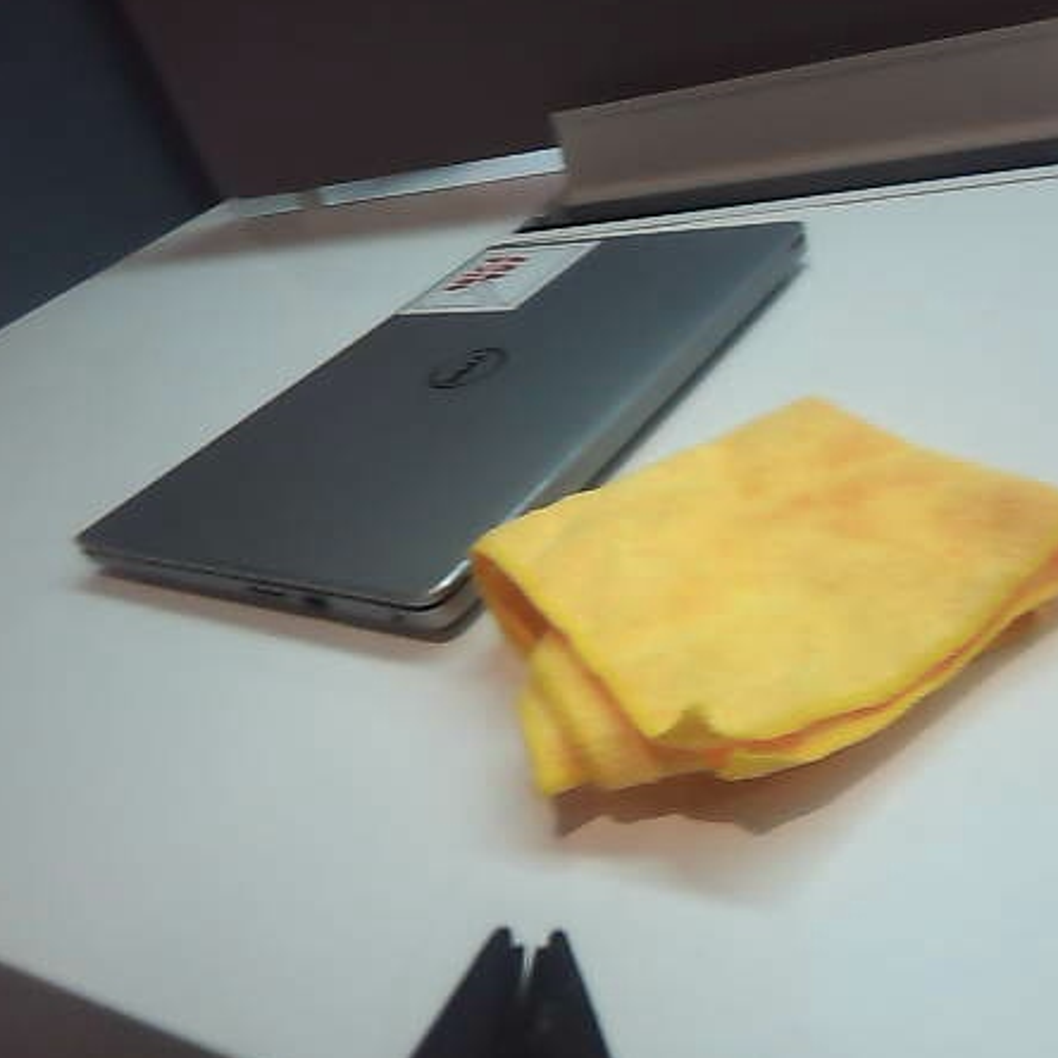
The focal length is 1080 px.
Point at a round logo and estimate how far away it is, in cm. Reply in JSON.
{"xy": [458, 372], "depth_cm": 53.1}
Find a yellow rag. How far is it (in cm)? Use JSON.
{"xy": [732, 611], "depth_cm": 31.4}
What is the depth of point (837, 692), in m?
0.28
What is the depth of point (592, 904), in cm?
27.2
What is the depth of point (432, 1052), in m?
0.08
